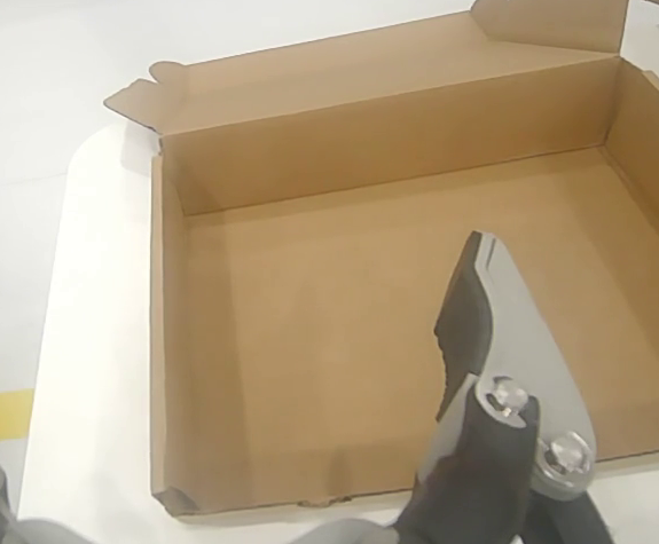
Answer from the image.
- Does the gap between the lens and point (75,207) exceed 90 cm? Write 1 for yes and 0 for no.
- 0
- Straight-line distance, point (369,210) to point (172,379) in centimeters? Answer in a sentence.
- The segment joining point (369,210) and point (172,379) has a length of 19 cm.
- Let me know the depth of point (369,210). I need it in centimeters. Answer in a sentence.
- From the viewpoint of this photo, point (369,210) is 40 cm away.
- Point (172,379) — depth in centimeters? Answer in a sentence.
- The distance between the lens and point (172,379) is 28 cm.
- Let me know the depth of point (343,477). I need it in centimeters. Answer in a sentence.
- The picture puts point (343,477) at a depth of 30 cm.
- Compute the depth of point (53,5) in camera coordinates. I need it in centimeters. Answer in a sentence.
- Looking through the camera, point (53,5) is about 193 cm away.
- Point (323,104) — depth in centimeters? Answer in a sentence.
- Point (323,104) appears at a camera distance of 37 cm.
